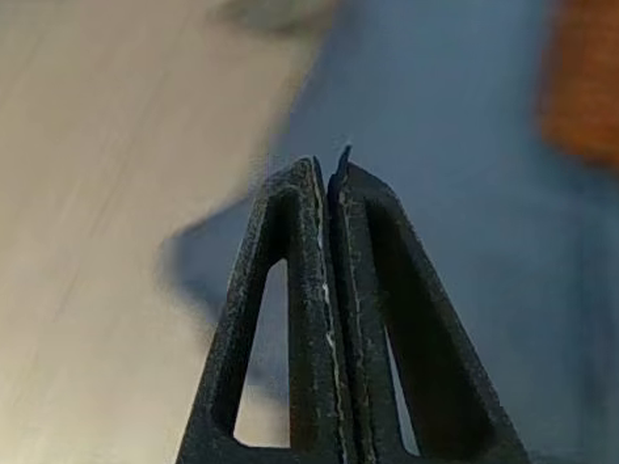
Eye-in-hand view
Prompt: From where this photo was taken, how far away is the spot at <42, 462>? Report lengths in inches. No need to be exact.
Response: approximately 36 in

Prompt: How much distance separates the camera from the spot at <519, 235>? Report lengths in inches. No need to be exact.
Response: approximately 16 in

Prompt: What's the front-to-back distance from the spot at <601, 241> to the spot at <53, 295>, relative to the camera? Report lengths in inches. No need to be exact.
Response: approximately 25 in

